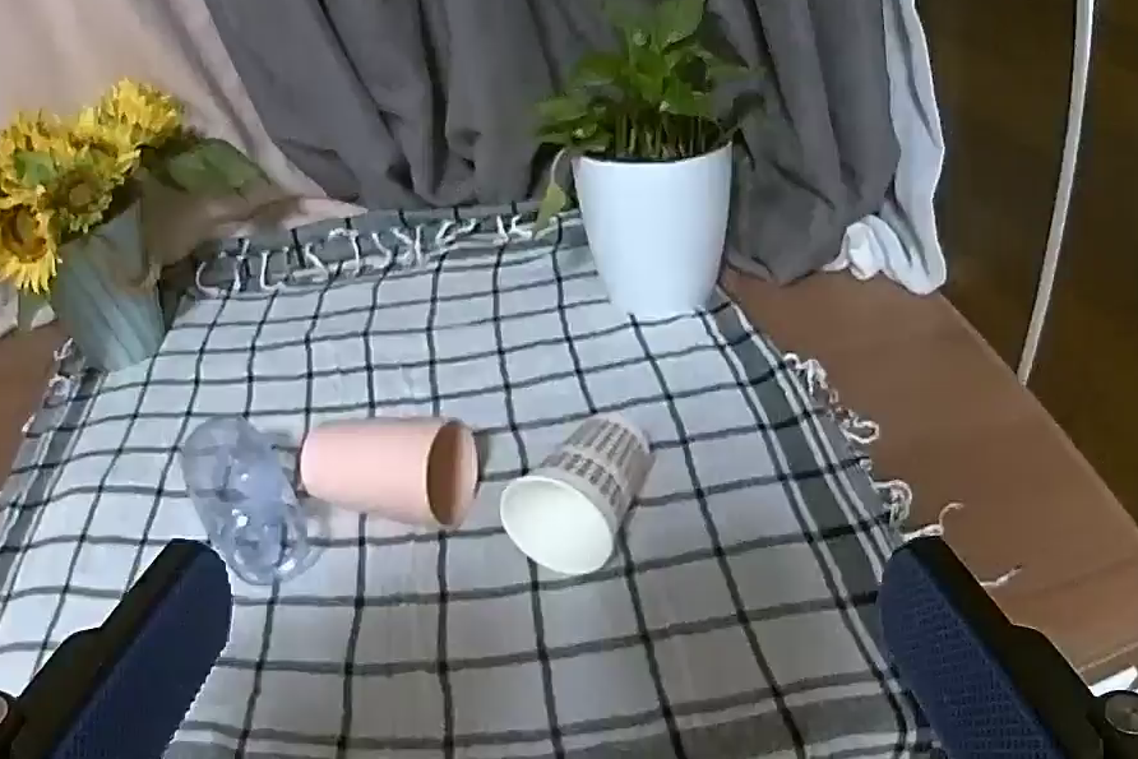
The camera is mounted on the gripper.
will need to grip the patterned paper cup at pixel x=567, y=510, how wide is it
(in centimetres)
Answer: I'd say 6.2 centimetres.
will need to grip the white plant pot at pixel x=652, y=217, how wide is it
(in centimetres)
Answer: I'd say 12.0 centimetres.
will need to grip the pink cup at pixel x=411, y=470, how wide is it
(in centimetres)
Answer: I'd say 6.6 centimetres.
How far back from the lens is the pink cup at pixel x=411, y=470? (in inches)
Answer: 18.9 inches from the camera.
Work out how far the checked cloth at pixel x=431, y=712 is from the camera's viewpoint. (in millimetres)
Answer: Close to 392 millimetres.
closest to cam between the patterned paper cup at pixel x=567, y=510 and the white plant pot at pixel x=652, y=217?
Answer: The patterned paper cup, by the look of it.
